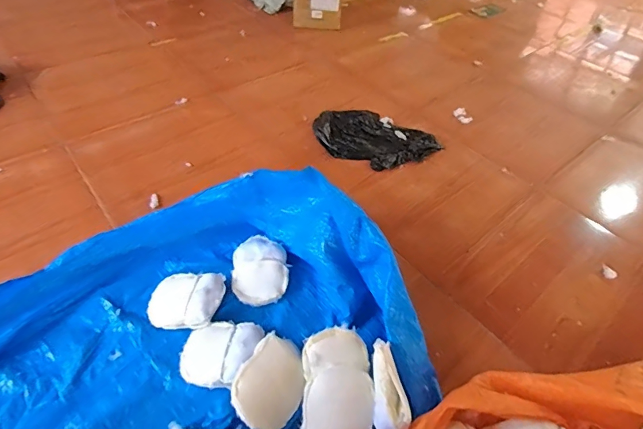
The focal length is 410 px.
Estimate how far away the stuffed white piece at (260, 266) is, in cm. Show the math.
Opposite edges: (259, 234), (259, 306)
Real size ≈ 18.9 cm
Size in the image = 306 - 234 = 72 px
Depth = focal length · real size / size in the image = 410 · 18.9 / 72 = 107.6 cm
